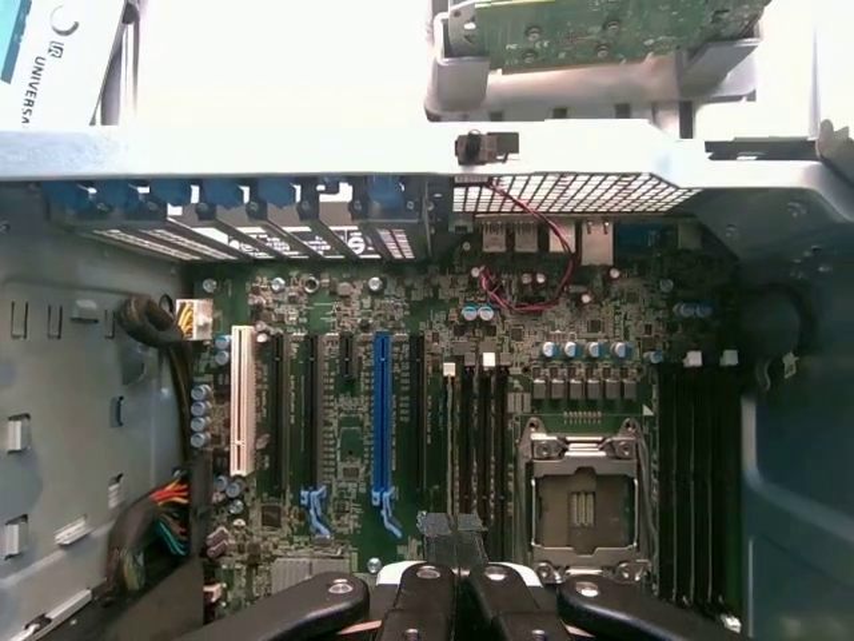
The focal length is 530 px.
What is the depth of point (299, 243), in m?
0.260
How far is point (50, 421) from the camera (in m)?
0.213
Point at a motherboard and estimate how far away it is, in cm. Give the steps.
Pixel: (371, 394)
Edge pixels: (194, 430), (659, 402)
Size in the image = sqrt((659 - 194)**2 + (430 - 402)**2) = 466 px
Real size ~ 27.2 cm
Distance from the camera = focal length * real size / size in the image = 530 * 27.2 / 466 = 30.9 cm
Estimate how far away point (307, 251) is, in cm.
28.4
